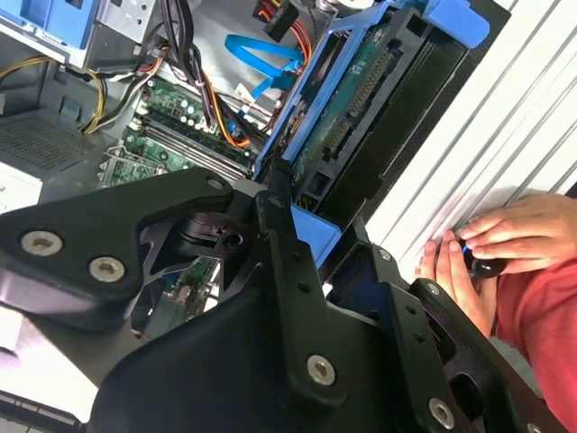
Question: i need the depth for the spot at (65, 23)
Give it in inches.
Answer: 10 inches

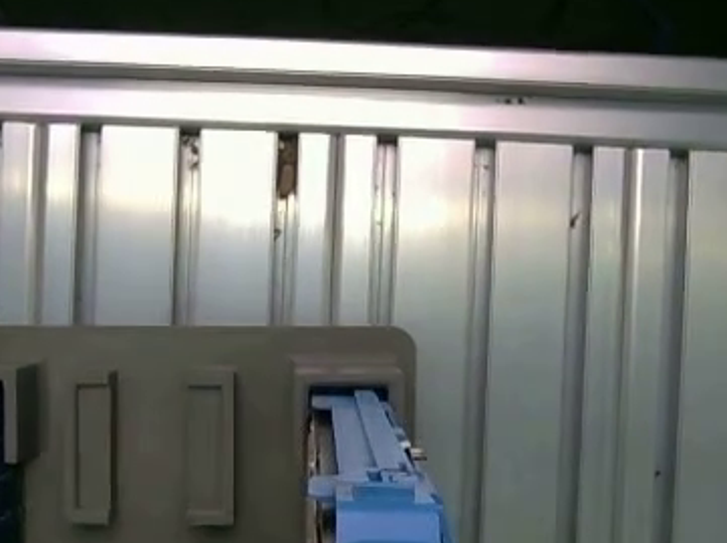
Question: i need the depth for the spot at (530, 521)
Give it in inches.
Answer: 13 inches

